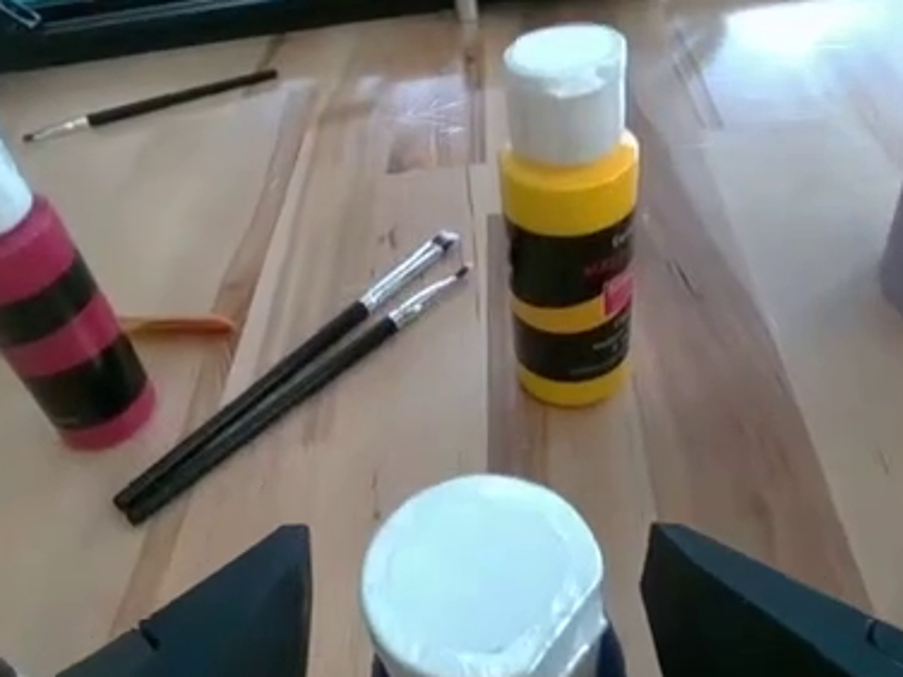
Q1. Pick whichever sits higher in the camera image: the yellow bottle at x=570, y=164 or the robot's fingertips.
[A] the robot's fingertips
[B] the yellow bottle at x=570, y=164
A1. B

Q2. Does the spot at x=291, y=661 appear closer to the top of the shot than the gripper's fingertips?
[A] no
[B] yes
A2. A

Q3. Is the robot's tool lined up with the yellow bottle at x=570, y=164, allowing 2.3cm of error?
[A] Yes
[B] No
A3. B

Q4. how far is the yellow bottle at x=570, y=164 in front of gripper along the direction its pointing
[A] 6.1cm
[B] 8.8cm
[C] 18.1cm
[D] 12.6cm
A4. B

